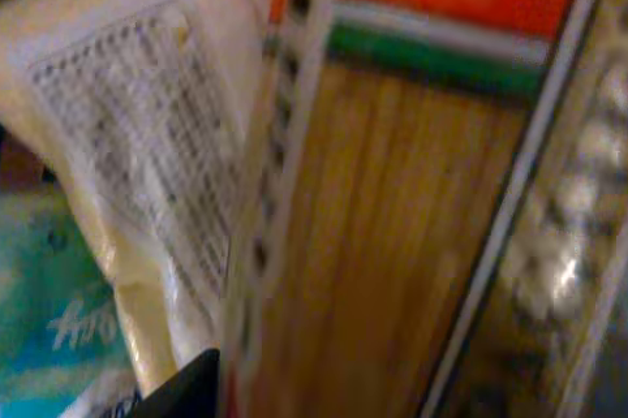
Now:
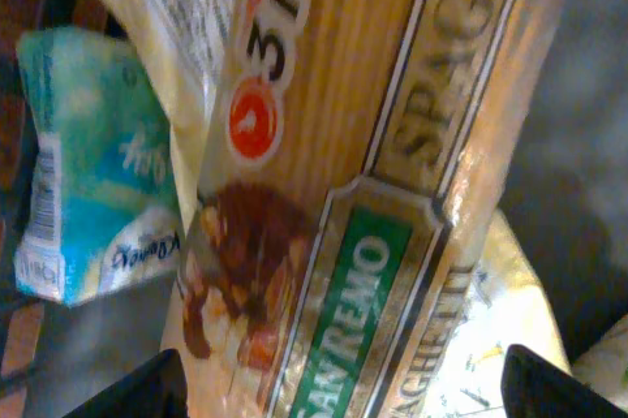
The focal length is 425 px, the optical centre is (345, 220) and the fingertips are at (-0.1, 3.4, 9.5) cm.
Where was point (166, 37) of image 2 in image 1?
[93, 191]
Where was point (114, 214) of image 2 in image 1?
[44, 404]
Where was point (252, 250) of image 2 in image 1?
out of view
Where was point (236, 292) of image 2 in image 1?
out of view
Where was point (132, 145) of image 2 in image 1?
[64, 318]
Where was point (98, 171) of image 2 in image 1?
[17, 362]
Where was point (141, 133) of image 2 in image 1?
[77, 300]
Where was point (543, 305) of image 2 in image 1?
out of view
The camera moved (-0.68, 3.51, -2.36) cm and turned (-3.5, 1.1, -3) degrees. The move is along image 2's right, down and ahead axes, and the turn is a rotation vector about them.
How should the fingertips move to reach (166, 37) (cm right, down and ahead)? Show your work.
Same point in image 1: (93, 191)
Lens distortion: small
Without the rotation = (93, 191) rotated by (3.5, -1.1, 3) degrees = (83, 151)
Disparity in y = 151 − 37 = 114 px
Pixels from centre = 151 − 220 = -69 px
Depth = (focal length × move down − pixels from centre × move ahead) / disparity = (425 × 3.51 − (-69) × (-2.36)) / 114 = (1491.75 − 162.84) / 114 = 1328.91 / 114 = 11.7 cm
Right of the camera = (x − centre x) × depth / focal length = (166 − 345) × 11.7 / 425 = -4.9 cm
Down from the camera = (y − centre y) × depth / focal length = (37 − 220) × 11.7 / 425 = -5.0 cm
Offset = (right, down, depth) − fingertips = (-4.9, -5.0, 11.7) − (-0.1, 3.4, 9.5) = (-4.8, -8.4, 2.2) cm
If I closed now, would that point be between the fingertips? no
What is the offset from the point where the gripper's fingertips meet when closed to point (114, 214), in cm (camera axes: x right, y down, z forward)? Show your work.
Same point in image 1: (44, 404)
Lens distortion: small
Without the rotation = (44, 404) rotated by (3.5, -1.1, 3) degrees = (30, 360)
Disparity in y = 360 − 214 = 146 px
Pixels from centre = 360 − 220 = 140 px
Depth = (focal length × move down − pixels from centre × move ahead) / disparity = (425 × 3.51 − 140 × (-2.36)) / 146 = (1491.75 − (-330.4)) / 146 = 1822.15 / 146 = 12.5 cm
Right of the camera = (x − centre x) × depth / focal length = (114 − 345) × 12.5 / 425 = -6.8 cm
Down from the camera = (y − centre y) × depth / focal length = (214 − 220) × 12.5 / 425 = -0.2 cm
Offset = (right, down, depth) − fingertips = (-6.8, -0.2, 12.5) − (-0.1, 3.4, 9.5) = (-6.7, -3.6, 3.0) cm
If I closed now, would that point be between the fingertips? no
